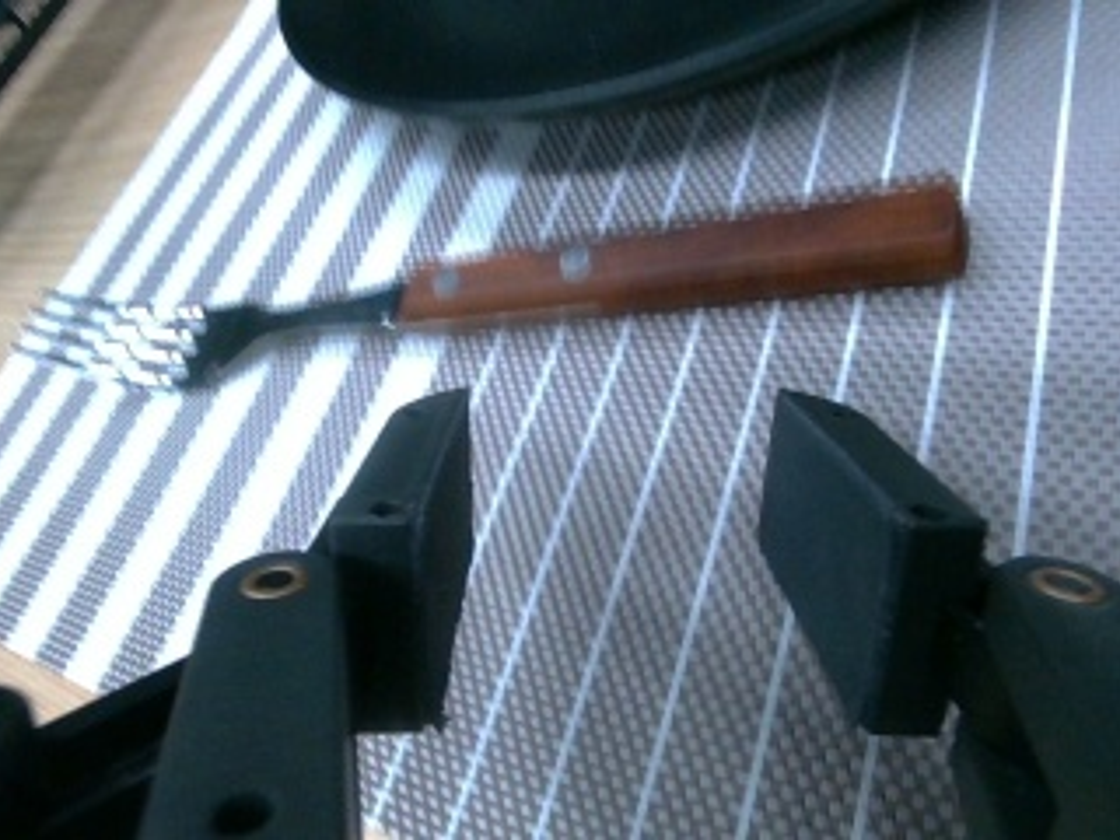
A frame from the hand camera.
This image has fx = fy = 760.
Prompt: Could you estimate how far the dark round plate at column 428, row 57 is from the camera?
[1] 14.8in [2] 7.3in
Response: 2

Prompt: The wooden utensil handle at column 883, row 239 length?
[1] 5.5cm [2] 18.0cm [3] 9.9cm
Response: 3

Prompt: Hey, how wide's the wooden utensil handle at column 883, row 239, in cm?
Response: 1.3cm

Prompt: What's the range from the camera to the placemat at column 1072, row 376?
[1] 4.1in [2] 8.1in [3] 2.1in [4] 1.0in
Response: 1

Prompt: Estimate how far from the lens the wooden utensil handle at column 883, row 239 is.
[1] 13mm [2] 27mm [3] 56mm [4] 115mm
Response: 4

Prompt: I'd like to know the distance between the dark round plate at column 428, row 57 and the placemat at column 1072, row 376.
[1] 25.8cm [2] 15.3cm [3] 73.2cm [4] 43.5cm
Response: 2

